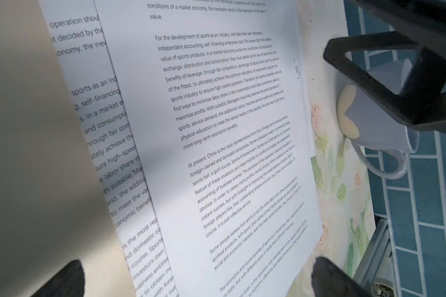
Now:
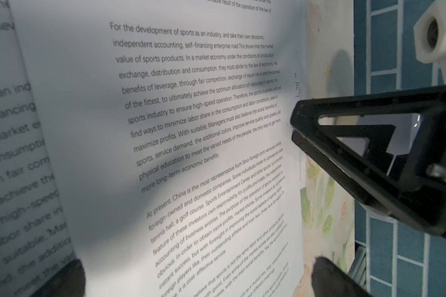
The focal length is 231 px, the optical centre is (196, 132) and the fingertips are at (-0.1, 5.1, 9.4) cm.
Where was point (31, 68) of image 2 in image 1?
[117, 67]
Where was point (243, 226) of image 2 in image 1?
[262, 183]
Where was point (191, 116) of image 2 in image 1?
[214, 96]
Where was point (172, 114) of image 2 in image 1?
[201, 95]
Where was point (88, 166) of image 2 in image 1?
[151, 130]
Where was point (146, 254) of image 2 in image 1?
[190, 192]
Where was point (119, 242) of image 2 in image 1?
[171, 181]
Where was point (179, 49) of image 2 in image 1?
[201, 47]
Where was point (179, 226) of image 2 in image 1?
[214, 177]
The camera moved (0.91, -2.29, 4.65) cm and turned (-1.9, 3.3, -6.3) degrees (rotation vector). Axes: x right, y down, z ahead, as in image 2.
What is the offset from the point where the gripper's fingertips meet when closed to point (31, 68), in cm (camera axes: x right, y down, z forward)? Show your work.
Match in image 1: (117, 67)
Lens distortion: small
Corrected for the turn = (117, 67) rotated by (1.9, -3.3, 6.3) degrees = (109, 48)
Shift in x = 109 - 31 = 78 px
Pixels from centre = 109 - 196 = -87 px
Depth = (focal length · move right - pixels from centre · move ahead) / shift = (231 · 0.91 - (-87) · 4.65) / 78 = (210.21 - (-404.55)) / 78 = 614.76 / 78 = 7.9 cm
Right of the camera = (x - centre x) · depth / focal length = (31 - 196) · 7.9 / 231 = -5.6 cm
Down from the camera = (y - centre y) · depth / focal length = (68 - 132) · 7.9 / 231 = -2.2 cm
From the fingertips = (right, down, depth) - fingertips = (-5.6, -2.2, 7.9) - (-0.1, 5.1, 9.4) = (-5.5, -7.3, -1.5) cm
Between the fingers? no
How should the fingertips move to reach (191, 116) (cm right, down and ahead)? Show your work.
Match in image 1: (214, 96)
Lens distortion: small
Corrected for the turn = (214, 96) rotated by (1.9, -3.3, 6.3) degrees = (205, 90)
Shift in y = 90 - 116 = -26 px
Pixels from centre = 90 - 132 = -42 px
Depth = (focal length · move down - pixels from centre · move ahead) / shift = (231 · (-2.29) - (-42) · 4.65) / (-26) = (-528.99 - (-195.3)) / (-26) = -333.69 / (-26) = 12.8 cm
Right of the camera = (x - centre x) · depth / focal length = (191 - 196) · 12.8 / 231 = -0.3 cm
Down from the camera = (y - centre y) · depth / focal length = (116 - 132) · 12.8 / 231 = -0.9 cm
From the fingertips = (right, down, depth) - fingertips = (-0.3, -0.9, 12.8) - (-0.1, 5.1, 9.4) = (-0.2, -6.0, 3.4) cm
Between the fingers? no
